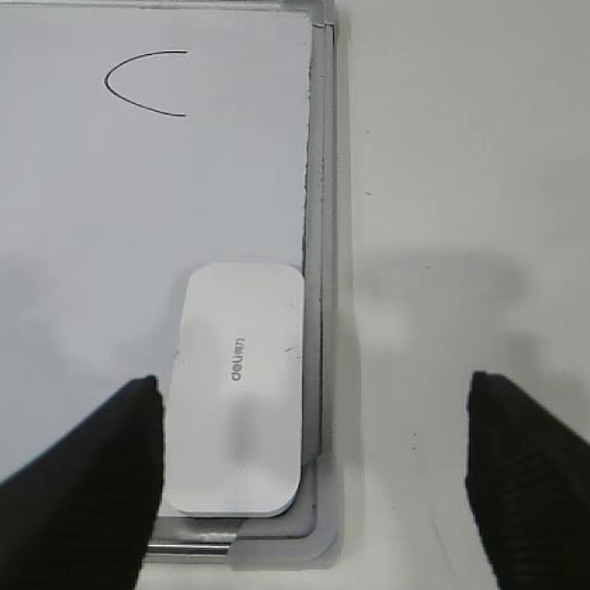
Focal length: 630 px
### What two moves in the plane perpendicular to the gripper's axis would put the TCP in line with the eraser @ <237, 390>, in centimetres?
left 3.3 centimetres, down 9.3 centimetres

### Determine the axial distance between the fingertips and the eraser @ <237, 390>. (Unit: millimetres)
148 millimetres

